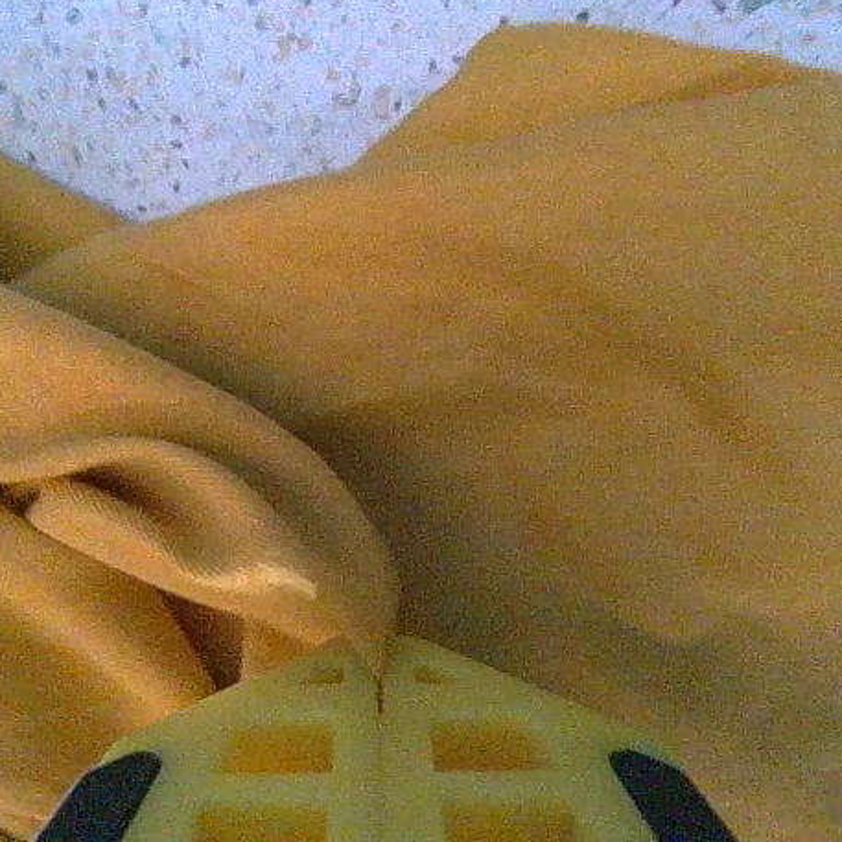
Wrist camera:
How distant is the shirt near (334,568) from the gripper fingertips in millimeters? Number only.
16
